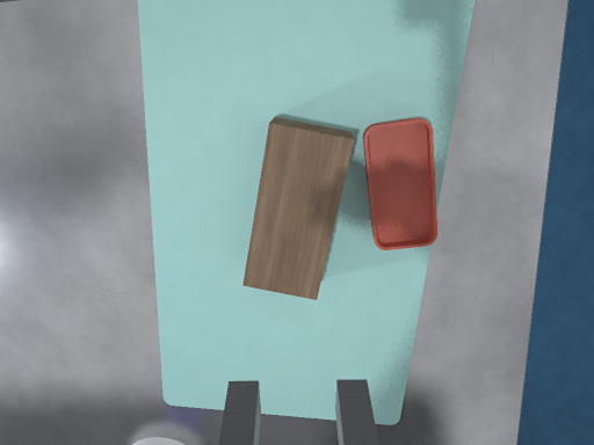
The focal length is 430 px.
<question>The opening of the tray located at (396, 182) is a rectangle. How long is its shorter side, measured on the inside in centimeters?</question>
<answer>roughly 4.6cm</answer>
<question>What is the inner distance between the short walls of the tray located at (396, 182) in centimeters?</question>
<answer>roughly 9.7cm</answer>
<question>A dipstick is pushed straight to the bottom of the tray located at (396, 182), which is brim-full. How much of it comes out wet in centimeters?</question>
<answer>roughly 1.0cm</answer>
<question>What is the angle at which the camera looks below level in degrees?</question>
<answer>roughly 70 degrees</answer>
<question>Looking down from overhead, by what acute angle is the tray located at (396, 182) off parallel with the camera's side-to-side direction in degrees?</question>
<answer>roughly 81 degrees</answer>
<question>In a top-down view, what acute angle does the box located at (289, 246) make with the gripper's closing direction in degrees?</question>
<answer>roughly 79 degrees</answer>
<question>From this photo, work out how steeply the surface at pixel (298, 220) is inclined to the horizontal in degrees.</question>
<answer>roughly 0 degrees</answer>
